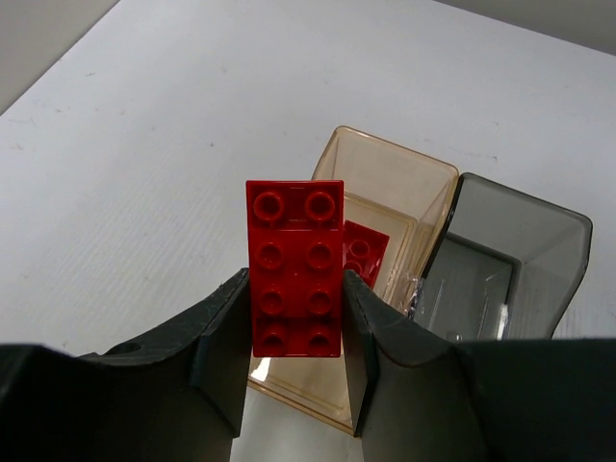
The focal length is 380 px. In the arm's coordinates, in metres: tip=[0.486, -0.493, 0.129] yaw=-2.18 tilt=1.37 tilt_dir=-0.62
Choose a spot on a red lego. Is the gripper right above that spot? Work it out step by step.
Red lego: pixel (295, 269)
Going straight down, the gripper lands at: (296, 277)
Offset right in the image ≈ 0.000 m
Offset up in the image ≈ -0.006 m (measured parallel to the ground, though from here the point appears above the landing spot)
Image right, in the arm's axes = (cos(yaw), sin(yaw)) = (cos(-2.18), sin(-2.18)) = (-0.572, -0.820)
Image up, in the arm's axes = (-sin(yaw), cos(yaw)) = (0.820, -0.572)
Move = offset right × image right + offset up × image up = 0.000 × (-0.572, -0.820) + (-0.006) × (0.820, -0.572) = (-0.005, 0.003) m
New position = tip + move = (0.486, -0.493) + (-0.005, 0.003) = (0.481, -0.490) m
Length of the move = √((-0.005)² + 0.003²) = 0.006 m
Lined up (within 0.02 m)? 0.006 < 0.02, so yes
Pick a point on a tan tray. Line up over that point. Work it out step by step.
Tan tray: pixel (395, 149)
Going straight down, the gripper lands at: (296, 277)
Offset right in the image ≈ 0.059 m
Offset up in the image ≈ 0.099 m
Image right, in the arm's axes = (cos(yaw), sin(yaw)) = (cos(-2.18), sin(-2.18)) = (-0.572, -0.820)
Image up, in the arm's axes = (-sin(yaw), cos(yaw)) = (0.820, -0.572)
Move = offset right × image right + offset up × image up = 0.059 × (-0.572, -0.820) + 0.099 × (0.820, -0.572) = (0.047, -0.105) m
New position = tip + move = (0.486, -0.493) + (0.047, -0.105) = (0.533, -0.598) m
Length of the move = √(0.047² + (-0.105)²) = 0.115 m
Already lined up (within 0.02 m)? 0.115 ≥ 0.02, so no
